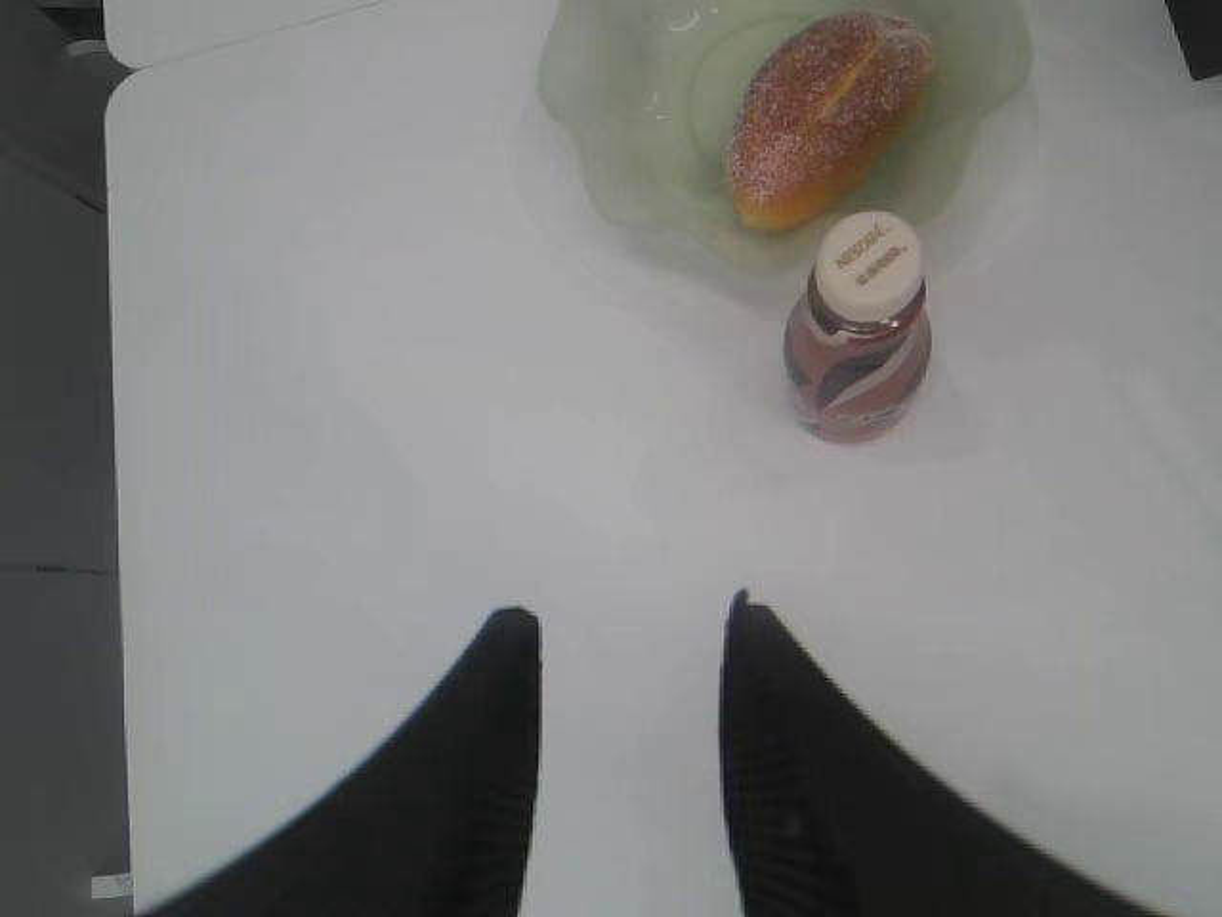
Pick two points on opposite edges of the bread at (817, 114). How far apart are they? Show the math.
True span ≈ 6.6 cm
Edges: (758, 71), (876, 158)
Span in pixels = √((876 - 758)² + (158 - 71)²) = 147 px
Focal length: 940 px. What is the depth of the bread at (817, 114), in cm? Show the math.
Distance = focal length · true span / span in pixels = 940 · 6.6 / 147 = 42.2 cm
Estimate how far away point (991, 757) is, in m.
0.40
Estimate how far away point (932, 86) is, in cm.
43.4
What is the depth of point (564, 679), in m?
0.45
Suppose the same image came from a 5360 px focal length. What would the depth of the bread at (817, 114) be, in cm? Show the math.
Distance = focal length · true span / span in pixels = 5360 · 6.6 / 147 = 240.7 cm
